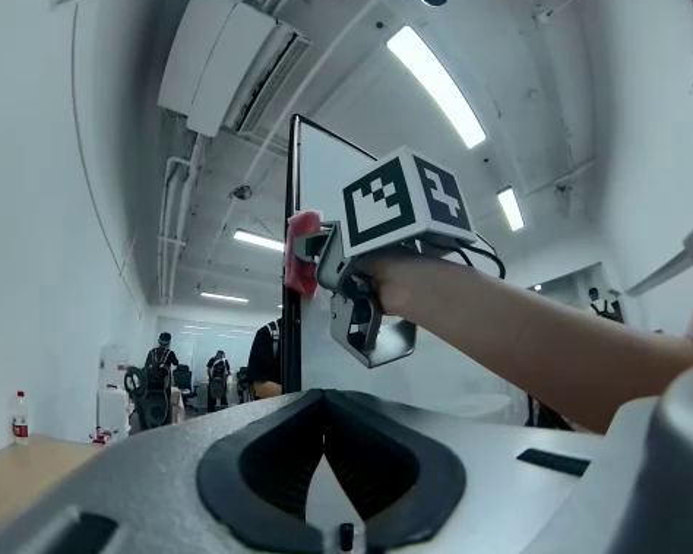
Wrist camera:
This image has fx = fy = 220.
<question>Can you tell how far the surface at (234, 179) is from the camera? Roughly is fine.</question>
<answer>2.5 meters</answer>
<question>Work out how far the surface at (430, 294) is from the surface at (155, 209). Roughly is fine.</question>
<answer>3.6 meters</answer>
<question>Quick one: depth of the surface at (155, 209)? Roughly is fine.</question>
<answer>2.4 meters</answer>
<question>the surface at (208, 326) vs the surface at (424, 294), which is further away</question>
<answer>the surface at (208, 326)</answer>
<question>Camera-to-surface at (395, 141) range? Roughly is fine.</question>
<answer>2.3 meters</answer>
